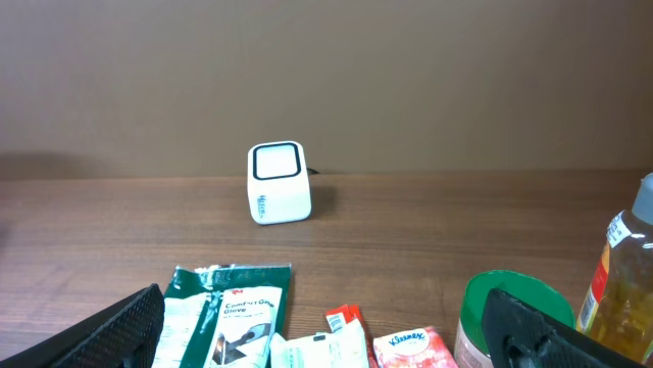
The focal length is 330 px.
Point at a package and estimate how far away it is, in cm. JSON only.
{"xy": [406, 349], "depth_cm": 25.7}
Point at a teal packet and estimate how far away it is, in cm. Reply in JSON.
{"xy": [225, 300], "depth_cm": 35.1}
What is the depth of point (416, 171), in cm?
61.9
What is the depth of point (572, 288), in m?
0.335
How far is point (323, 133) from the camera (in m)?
0.607
